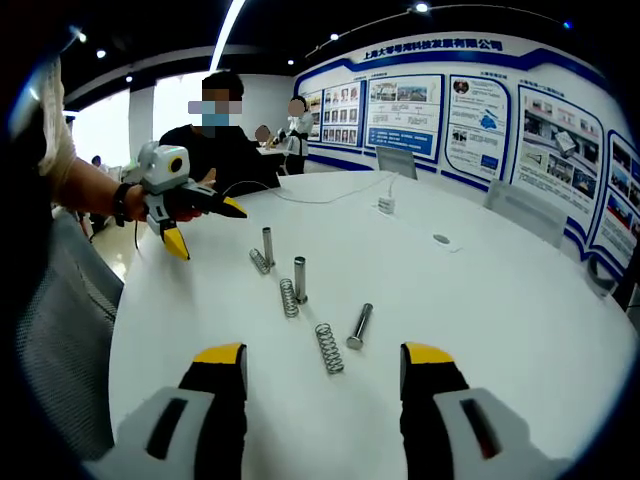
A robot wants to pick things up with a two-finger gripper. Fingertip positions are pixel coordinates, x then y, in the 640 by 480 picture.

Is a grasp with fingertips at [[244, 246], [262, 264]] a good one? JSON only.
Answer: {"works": false, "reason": "misses"}

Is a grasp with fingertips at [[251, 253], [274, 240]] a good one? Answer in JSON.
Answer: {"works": true}

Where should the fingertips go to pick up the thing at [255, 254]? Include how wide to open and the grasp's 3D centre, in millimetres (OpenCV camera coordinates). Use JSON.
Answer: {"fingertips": [[255, 242], [276, 258]], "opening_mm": 56, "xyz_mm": [-82, 4, 286]}

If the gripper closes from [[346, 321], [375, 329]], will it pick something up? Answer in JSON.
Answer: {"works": true}

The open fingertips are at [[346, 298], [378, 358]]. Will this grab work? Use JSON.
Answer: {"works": false, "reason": "slips"}

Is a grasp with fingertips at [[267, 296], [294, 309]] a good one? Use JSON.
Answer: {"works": false, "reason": "misses"}

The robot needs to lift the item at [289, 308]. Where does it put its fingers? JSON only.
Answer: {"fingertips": [[274, 289], [309, 267]]}

